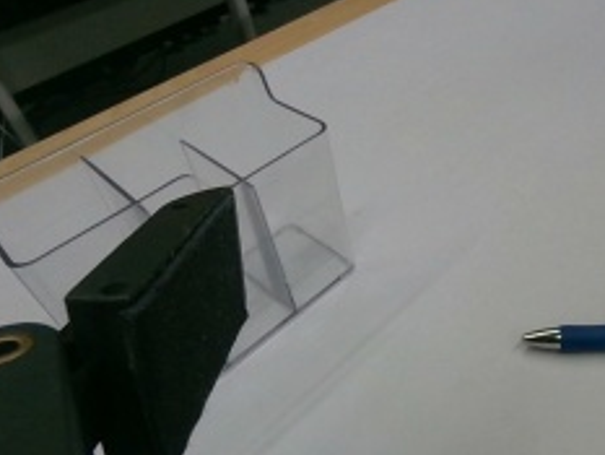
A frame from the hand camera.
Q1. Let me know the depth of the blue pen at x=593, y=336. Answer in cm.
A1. 22.2 centimeters

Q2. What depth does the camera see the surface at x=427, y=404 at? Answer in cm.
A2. 22.8 centimeters

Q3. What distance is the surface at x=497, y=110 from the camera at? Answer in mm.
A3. 383 millimeters

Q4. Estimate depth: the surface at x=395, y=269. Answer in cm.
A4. 29.0 centimeters

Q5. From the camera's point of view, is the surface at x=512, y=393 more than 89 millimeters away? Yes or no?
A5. Yes

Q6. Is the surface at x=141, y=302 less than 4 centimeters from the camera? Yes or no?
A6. No

